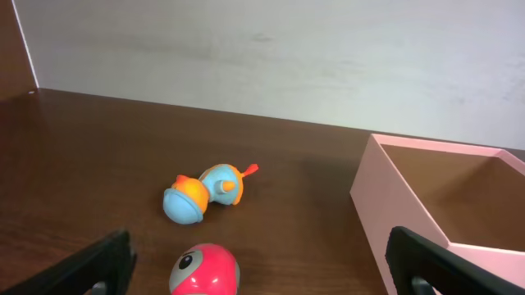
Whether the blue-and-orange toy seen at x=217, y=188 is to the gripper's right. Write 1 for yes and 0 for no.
0
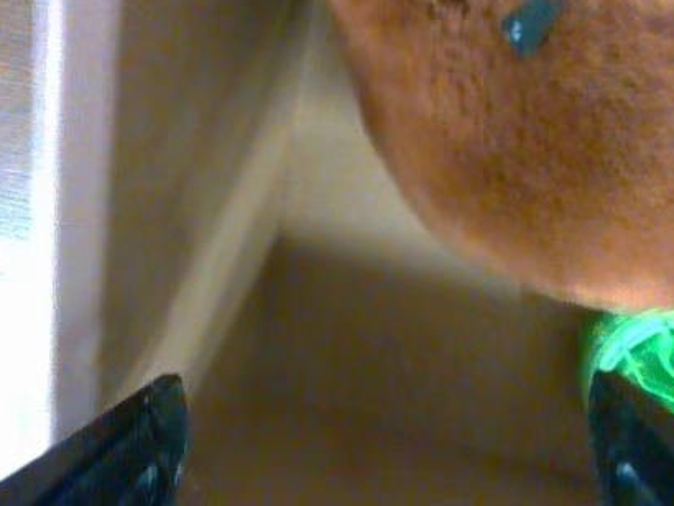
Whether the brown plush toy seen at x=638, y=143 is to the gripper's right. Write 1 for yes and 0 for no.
1
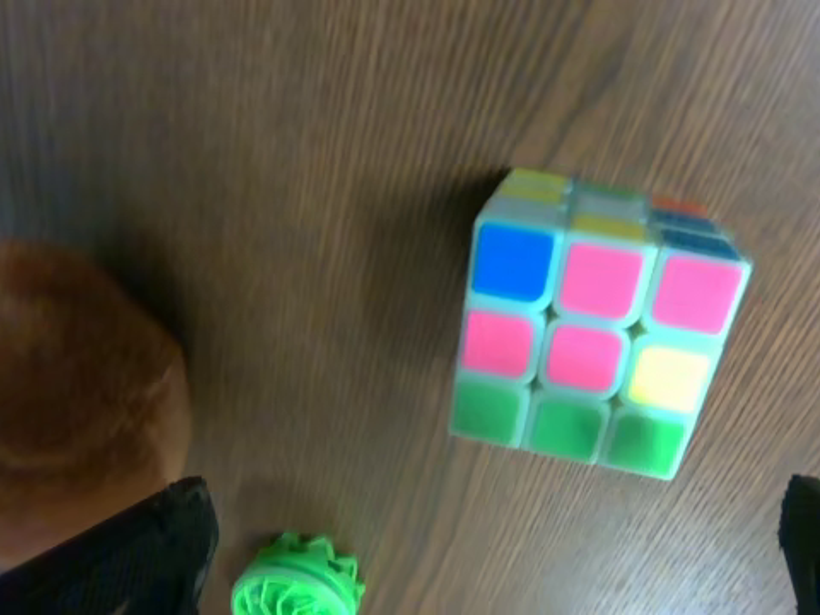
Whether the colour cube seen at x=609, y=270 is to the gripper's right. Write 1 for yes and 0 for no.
1
